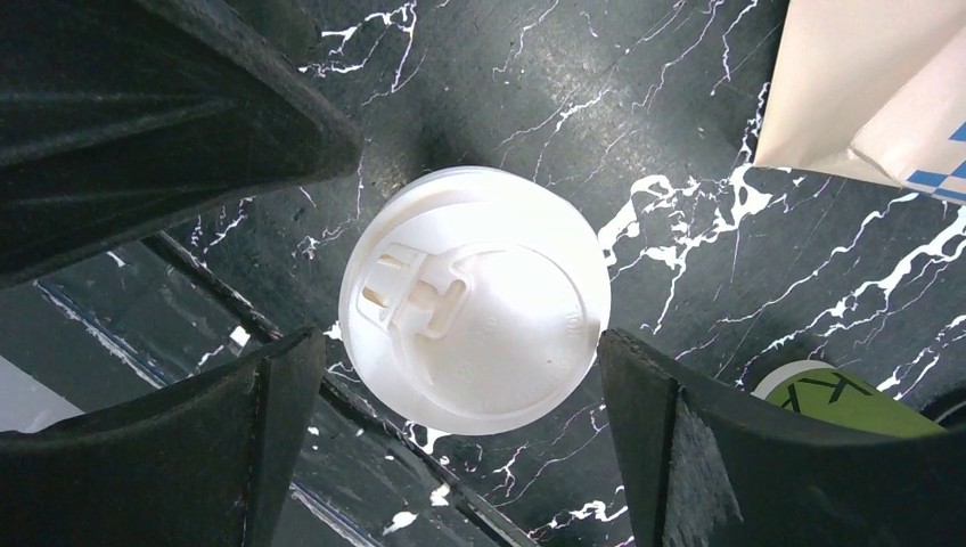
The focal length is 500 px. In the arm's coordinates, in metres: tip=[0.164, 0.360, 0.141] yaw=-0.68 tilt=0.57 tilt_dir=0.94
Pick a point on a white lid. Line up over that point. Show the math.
White lid: at (474, 299)
Where the gripper would land: (458, 331)
Gap right in the image ≈ 0.005 m
Gap up in the image ≈ 0.011 m
Image right, in the arm's axes = (cos(yaw), sin(yaw)) = (cos(-0.68), sin(-0.68)) = (0.778, -0.629)
Image up, in the arm's axes = (-sin(yaw), cos(yaw)) = (0.629, 0.778)
Move = gap right * image right + gap up * image up = 0.005 * (0.778, -0.629) + 0.011 * (0.629, 0.778) = (0.011, 0.005) m
Goal = tip + move = (0.164, 0.360) + (0.011, 0.005) = (0.175, 0.365) m
Distance to move = sqrt(0.011^2 + 0.005^2) = 0.012 m
Lined up before moving (within 0.02 m)? 0.012 < 0.02, so yes
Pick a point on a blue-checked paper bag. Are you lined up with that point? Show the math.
Blue-checked paper bag: at (867, 97)
Where the gripper would land: (458, 331)
Gap right in the image ≈ 0.158 m
Gap up in the image ≈ 0.071 m
Image right, in the arm's axes = (cos(yaw), sin(yaw)) = (cos(-0.68), sin(-0.68)) = (0.778, -0.629)
Image up, in the arm's axes = (-sin(yaw), cos(yaw)) = (0.629, 0.778)
Move = gap right * image right + gap up * image up = 0.158 * (0.778, -0.629) + 0.071 * (0.629, 0.778) = (0.168, -0.044) m
Goal = tip + move = (0.164, 0.360) + (0.168, -0.044) = (0.332, 0.316) m
Distance to move = sqrt(0.168^2 + (-0.044)^2) = 0.174 m
Lined up (within 0.02 m)? 0.174 >= 0.02, so no
